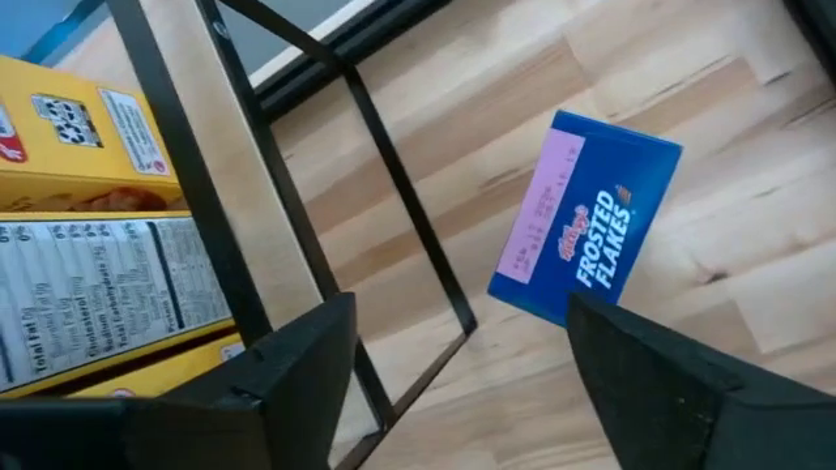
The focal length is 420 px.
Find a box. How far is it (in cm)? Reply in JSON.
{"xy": [589, 235], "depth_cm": 14.5}
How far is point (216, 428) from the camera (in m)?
0.048
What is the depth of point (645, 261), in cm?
25.1
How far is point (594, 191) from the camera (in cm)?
14.5
